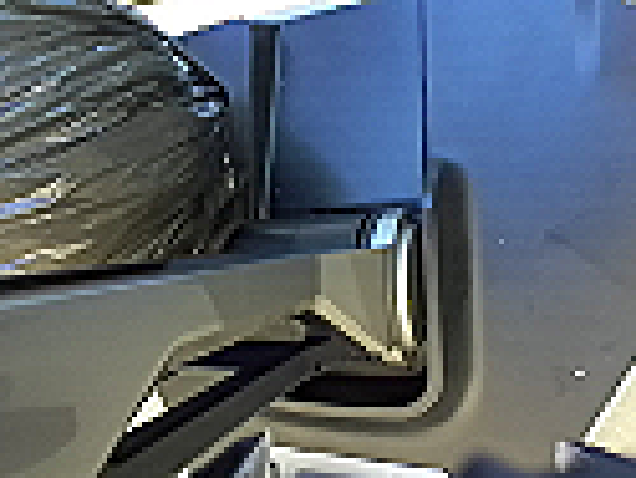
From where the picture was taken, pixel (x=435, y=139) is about 40.3 centimeters away.
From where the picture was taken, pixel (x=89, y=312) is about 14.7 centimeters away.
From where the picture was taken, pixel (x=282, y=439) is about 42.3 centimeters away.
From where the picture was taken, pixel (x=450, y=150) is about 39.6 centimeters away.
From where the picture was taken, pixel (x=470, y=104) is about 39.5 centimeters away.
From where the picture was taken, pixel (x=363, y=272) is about 30.5 centimeters away.
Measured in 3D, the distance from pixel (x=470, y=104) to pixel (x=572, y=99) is 8.1 centimeters.
